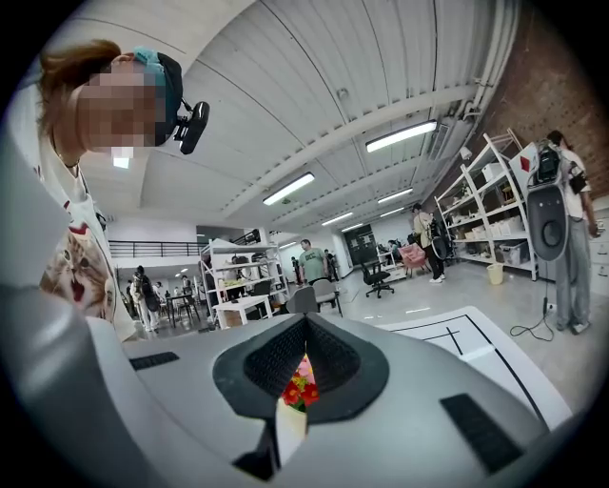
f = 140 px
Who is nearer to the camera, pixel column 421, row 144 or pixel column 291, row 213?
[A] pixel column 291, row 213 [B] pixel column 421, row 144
[B]
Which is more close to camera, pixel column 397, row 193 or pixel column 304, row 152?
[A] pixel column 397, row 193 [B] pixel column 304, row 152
[B]
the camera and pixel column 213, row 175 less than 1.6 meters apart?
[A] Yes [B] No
[B]
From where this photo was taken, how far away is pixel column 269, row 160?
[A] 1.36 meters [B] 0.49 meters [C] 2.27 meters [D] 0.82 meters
[C]
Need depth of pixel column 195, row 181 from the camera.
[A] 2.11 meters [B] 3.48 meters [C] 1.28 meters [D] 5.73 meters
[A]
